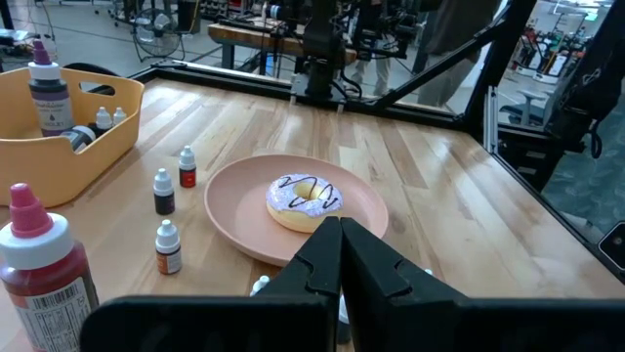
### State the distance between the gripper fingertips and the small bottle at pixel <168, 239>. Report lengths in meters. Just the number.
0.185

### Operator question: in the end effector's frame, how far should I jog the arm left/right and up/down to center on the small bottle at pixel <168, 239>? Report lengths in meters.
left: 0.124; down: 0.071

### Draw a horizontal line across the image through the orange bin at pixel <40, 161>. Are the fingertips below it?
yes

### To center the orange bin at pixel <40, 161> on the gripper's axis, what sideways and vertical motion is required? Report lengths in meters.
left: 0.246; down: 0.022

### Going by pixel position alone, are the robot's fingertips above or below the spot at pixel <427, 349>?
above

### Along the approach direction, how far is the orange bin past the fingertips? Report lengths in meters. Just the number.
0.159

